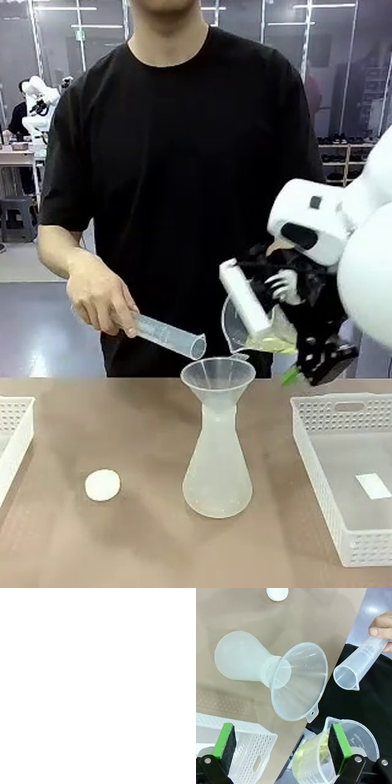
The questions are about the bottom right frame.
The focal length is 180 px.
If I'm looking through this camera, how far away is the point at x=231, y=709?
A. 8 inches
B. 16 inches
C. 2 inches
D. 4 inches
B
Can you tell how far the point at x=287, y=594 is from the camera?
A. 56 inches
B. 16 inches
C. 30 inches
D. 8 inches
B
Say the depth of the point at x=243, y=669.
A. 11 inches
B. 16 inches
A
